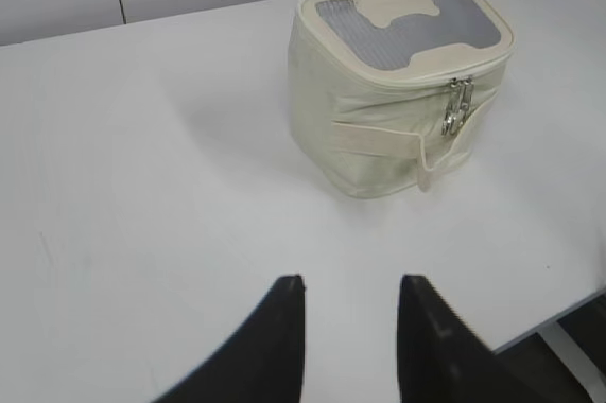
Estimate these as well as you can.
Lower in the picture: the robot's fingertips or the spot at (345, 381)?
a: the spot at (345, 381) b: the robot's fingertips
a
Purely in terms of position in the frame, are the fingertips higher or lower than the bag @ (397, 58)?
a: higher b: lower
b
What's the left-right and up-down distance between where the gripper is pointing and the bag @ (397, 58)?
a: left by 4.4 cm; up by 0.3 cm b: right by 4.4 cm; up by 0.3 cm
b
